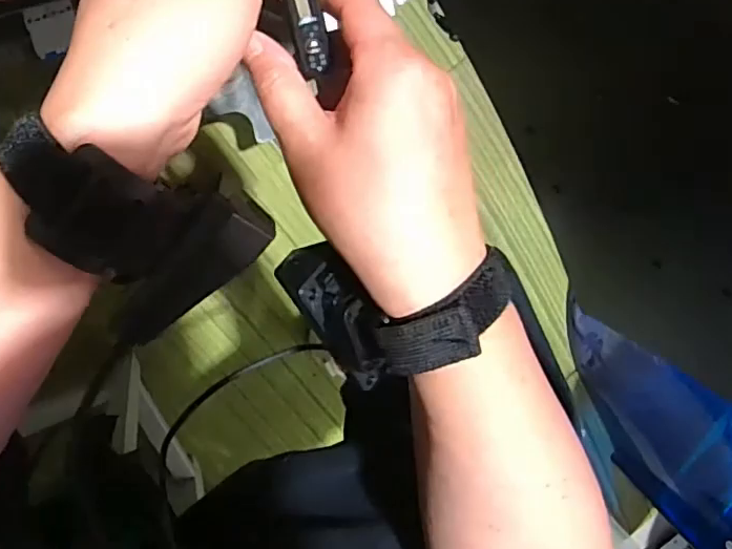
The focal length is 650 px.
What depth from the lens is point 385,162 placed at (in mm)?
230

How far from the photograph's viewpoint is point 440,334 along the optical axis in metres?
0.24

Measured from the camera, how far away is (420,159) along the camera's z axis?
233mm

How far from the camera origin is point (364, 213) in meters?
0.23

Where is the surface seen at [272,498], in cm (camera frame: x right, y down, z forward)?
(-5.7, 15.1, 41.5)

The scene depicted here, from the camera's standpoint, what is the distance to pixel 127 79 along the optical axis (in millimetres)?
177

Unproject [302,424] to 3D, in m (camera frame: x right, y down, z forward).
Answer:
(-0.078, 0.197, 0.834)

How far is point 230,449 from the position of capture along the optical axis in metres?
0.84

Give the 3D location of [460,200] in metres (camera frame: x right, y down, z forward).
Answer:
(0.037, -0.028, 0.247)

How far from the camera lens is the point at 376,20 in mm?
241

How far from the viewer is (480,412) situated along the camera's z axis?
0.26 metres

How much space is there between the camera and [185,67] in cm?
18.4
